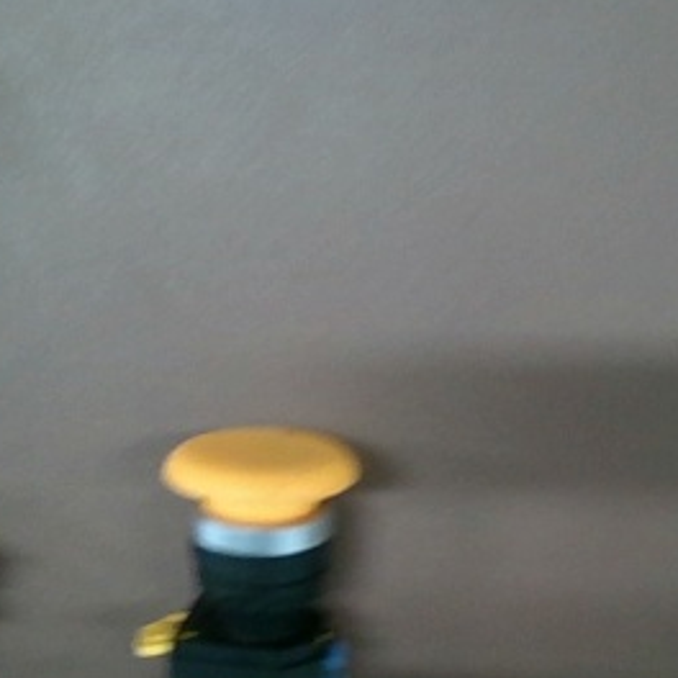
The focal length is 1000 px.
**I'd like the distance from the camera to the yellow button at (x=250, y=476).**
around 0.198 meters

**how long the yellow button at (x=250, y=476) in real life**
around 0.039 meters

